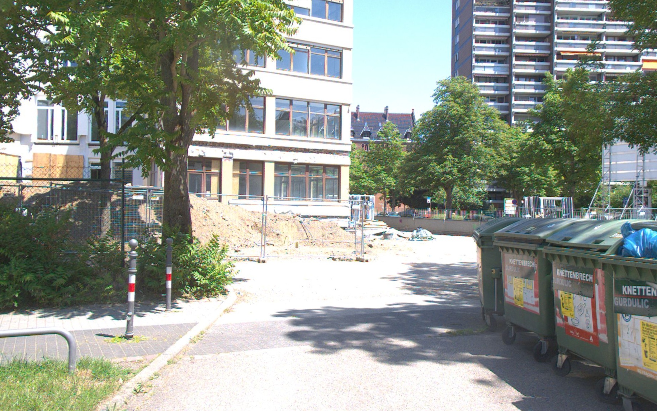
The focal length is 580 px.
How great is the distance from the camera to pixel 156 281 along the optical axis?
951 cm

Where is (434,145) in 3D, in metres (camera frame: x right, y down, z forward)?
(9.21, -4.99, 50.40)

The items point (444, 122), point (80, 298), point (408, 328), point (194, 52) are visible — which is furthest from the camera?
point (444, 122)

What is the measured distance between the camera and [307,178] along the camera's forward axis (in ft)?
133

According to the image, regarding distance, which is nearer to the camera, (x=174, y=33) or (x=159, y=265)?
(x=174, y=33)

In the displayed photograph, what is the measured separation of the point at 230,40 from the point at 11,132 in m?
15.4

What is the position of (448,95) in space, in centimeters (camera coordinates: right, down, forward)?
(1079, -942, 5181)

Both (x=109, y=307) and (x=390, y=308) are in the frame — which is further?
(x=390, y=308)

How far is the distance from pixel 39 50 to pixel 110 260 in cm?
342

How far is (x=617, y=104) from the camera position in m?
13.5

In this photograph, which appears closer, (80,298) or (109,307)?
(109,307)

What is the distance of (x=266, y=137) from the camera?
38685mm

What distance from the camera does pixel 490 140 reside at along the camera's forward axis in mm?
50192

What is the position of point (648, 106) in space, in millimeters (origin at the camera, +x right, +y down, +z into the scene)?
(7616, -2256, 13651)

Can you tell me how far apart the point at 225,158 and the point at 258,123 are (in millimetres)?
11210

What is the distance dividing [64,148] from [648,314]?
42.7 meters

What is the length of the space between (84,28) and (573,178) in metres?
37.6

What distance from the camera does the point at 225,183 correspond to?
3745 centimetres

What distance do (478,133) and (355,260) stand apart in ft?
119

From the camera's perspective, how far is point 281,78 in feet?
129

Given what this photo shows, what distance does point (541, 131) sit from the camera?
40.3 m

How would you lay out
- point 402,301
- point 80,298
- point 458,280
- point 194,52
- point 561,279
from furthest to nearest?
1. point 458,280
2. point 194,52
3. point 402,301
4. point 80,298
5. point 561,279

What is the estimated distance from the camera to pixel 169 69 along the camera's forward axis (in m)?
10.5
